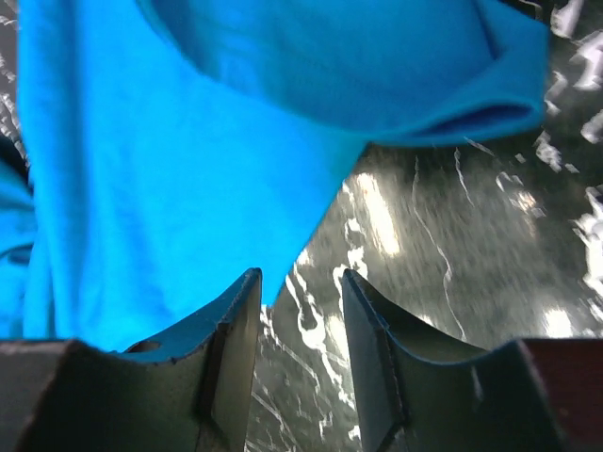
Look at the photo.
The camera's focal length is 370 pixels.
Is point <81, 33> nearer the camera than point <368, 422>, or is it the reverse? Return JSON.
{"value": "point <368, 422>"}
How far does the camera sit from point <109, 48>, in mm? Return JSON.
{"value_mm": 191}
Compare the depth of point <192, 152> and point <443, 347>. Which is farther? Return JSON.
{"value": "point <192, 152>"}
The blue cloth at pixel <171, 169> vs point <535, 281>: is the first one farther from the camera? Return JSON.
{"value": true}
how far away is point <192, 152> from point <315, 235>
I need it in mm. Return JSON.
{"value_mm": 82}
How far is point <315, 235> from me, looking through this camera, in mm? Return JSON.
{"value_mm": 204}
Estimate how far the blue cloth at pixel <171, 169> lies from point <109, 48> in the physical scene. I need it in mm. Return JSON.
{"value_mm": 69}
